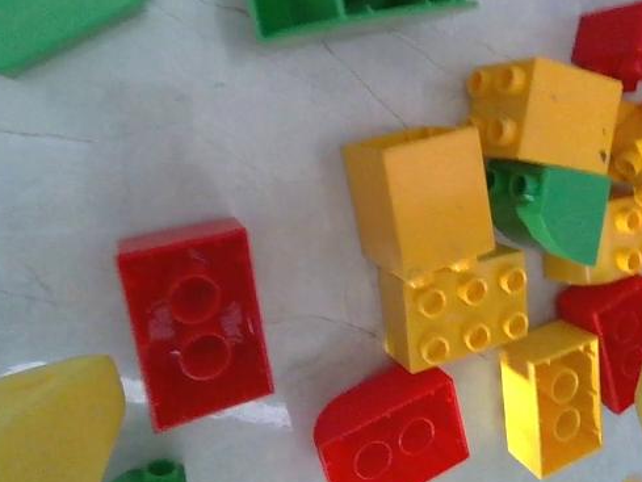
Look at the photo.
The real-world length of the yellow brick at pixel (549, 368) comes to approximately 0.053 meters.
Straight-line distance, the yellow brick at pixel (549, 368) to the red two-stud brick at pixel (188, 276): 0.134 meters.
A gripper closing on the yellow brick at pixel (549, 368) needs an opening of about 0.036 meters.
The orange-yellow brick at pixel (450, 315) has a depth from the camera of 0.166 meters.
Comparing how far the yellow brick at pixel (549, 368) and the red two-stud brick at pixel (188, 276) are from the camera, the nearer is the red two-stud brick.
